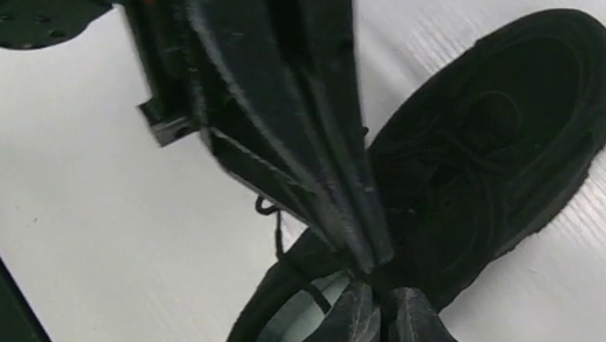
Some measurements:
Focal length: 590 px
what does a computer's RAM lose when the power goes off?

Its stored data

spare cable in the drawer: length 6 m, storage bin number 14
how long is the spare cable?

6 m

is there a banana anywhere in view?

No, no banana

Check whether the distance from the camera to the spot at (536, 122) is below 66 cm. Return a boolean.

true

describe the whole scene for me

A dark shoe lies diagonally on a whitish surface, with a thin dark cord or lace looping out near its opening. Dark gripper hardware reaches down from the top and covers part of the shoe. Another dark shape is cut off at the top left corner.

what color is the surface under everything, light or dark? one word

Light

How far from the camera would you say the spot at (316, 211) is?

roughly 22.5 cm

